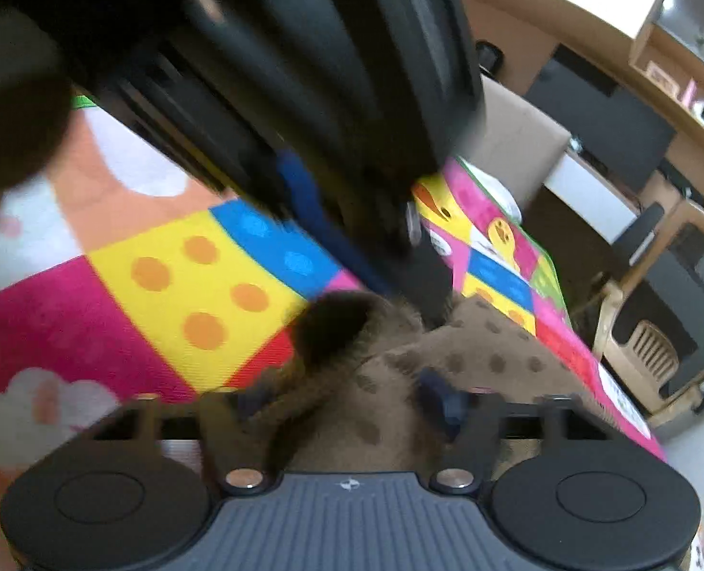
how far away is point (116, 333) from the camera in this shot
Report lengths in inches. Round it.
Maybe 6 in.
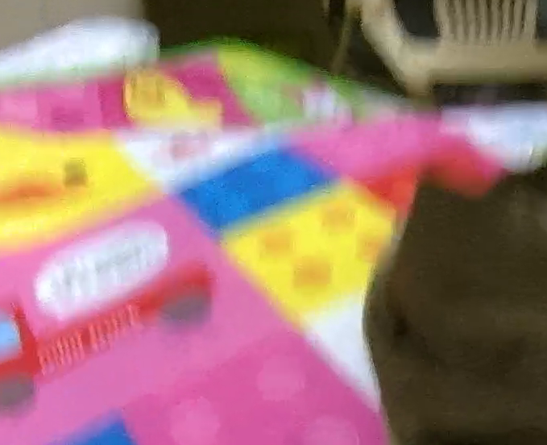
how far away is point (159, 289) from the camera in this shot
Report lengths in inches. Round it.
Maybe 13 in.
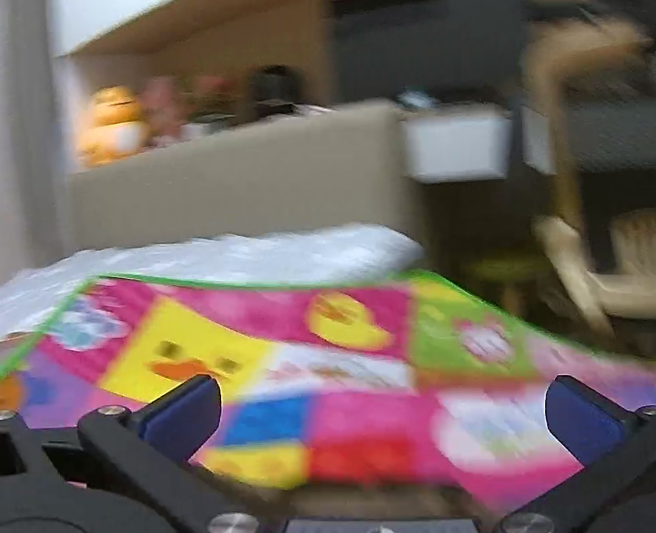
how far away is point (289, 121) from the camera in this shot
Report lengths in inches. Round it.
Maybe 55 in.
